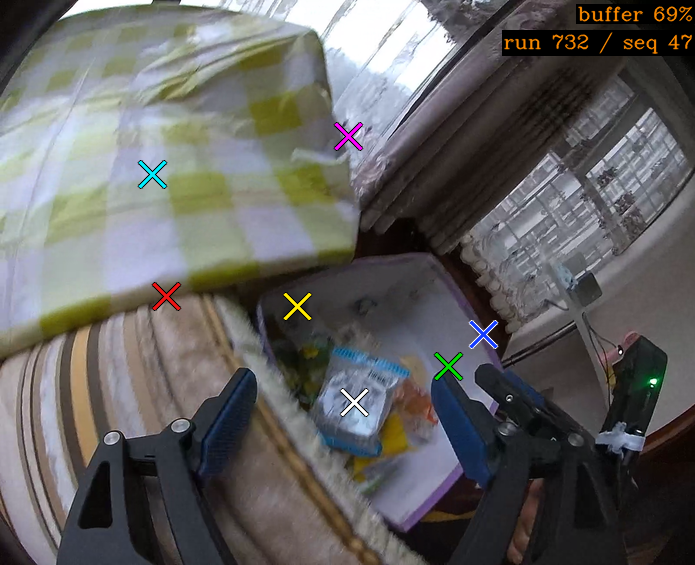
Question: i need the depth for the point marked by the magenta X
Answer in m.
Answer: 0.959 m

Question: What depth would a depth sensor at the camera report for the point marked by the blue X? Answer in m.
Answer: 0.380 m

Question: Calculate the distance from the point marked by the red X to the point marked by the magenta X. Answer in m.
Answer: 1.065 m

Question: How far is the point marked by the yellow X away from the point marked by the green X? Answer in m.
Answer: 0.291 m

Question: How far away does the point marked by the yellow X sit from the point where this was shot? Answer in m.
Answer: 0.286 m

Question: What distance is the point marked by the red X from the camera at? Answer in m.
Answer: 0.144 m

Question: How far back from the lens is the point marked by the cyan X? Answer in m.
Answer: 0.174 m

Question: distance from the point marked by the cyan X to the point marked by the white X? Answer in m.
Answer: 0.276 m

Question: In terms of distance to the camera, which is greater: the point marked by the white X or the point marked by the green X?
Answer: the point marked by the green X

